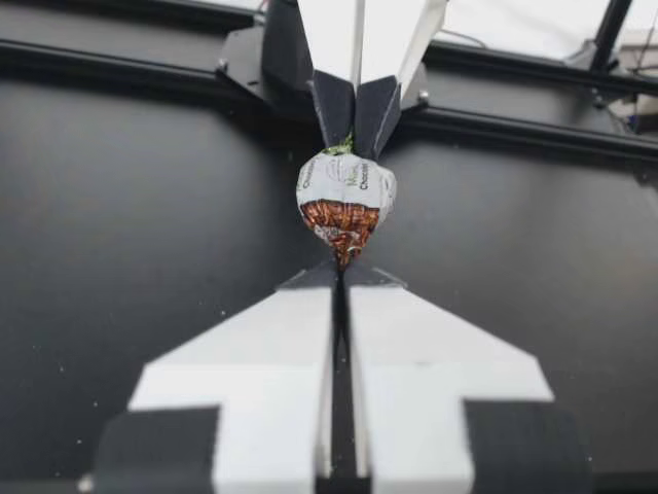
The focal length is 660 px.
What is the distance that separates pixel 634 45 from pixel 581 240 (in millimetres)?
389

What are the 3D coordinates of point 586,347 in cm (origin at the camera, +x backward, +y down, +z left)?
(-41.3, 6.6, -14.9)

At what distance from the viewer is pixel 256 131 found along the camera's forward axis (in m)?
0.56

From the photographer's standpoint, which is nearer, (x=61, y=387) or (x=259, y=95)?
(x=61, y=387)

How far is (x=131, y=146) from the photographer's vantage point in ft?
1.68

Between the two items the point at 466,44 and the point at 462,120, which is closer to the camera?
the point at 462,120

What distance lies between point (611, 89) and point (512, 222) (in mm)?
336

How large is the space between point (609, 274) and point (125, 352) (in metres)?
0.33

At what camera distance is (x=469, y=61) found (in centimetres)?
73.4

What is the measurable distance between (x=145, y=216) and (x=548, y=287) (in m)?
0.28

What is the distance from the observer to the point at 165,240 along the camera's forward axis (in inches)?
17.03

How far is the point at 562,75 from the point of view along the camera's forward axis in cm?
74.3

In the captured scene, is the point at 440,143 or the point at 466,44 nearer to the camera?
the point at 440,143

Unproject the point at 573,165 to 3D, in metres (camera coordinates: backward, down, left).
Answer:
(-0.591, -0.071, -0.201)

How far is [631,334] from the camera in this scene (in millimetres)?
428

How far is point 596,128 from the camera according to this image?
2.162 feet

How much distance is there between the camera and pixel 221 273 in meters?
0.42

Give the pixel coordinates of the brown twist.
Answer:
[339, 221]
